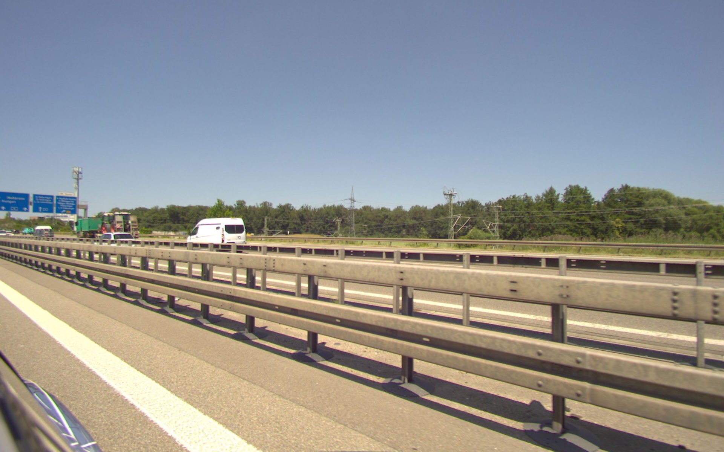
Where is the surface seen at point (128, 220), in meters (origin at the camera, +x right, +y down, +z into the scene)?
(-27.49, -0.44, 45.29)

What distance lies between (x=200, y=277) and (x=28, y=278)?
17.4 ft

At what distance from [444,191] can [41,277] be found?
51.6m

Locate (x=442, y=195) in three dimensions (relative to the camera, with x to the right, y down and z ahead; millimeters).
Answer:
(13154, -4375, 57840)

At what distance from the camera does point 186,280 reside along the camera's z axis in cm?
1182

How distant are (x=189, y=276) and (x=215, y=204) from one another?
51.8 meters

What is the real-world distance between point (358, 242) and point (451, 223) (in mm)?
26340

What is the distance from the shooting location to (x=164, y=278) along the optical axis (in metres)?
12.4

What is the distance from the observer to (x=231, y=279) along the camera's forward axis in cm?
1244

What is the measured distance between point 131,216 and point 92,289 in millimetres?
41857

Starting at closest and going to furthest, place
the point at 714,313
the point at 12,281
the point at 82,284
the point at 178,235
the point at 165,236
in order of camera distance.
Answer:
the point at 714,313 → the point at 82,284 → the point at 12,281 → the point at 178,235 → the point at 165,236

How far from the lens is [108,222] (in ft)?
162

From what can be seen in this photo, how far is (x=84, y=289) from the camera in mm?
9866

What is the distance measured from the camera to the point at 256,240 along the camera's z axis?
885 inches

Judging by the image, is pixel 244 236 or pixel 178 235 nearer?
pixel 244 236

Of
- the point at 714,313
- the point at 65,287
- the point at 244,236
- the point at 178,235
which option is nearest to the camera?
the point at 714,313

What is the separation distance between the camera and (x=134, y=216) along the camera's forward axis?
46484mm

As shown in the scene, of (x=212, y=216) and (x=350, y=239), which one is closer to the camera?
(x=350, y=239)

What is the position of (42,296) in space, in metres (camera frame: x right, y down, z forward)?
(-7.31, 1.63, 8.77)

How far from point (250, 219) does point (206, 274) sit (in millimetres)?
8903

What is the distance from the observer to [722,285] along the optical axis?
2087mm

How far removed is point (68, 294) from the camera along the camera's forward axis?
8.98m

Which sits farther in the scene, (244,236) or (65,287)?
(244,236)
